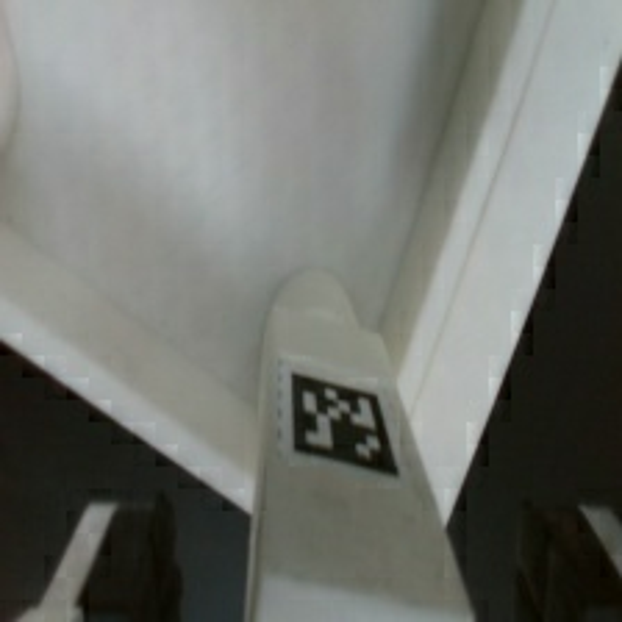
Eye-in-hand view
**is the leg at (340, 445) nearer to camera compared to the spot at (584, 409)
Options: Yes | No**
Yes

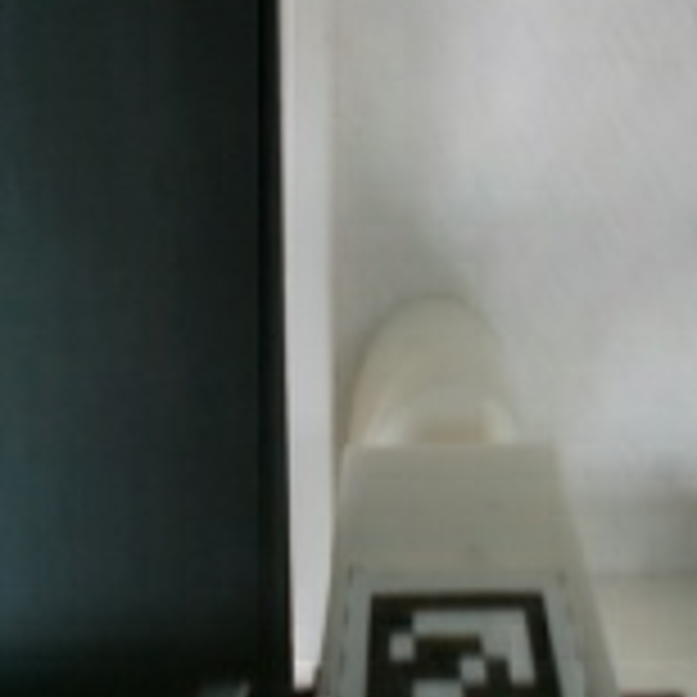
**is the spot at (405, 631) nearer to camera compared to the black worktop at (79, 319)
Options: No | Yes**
Yes

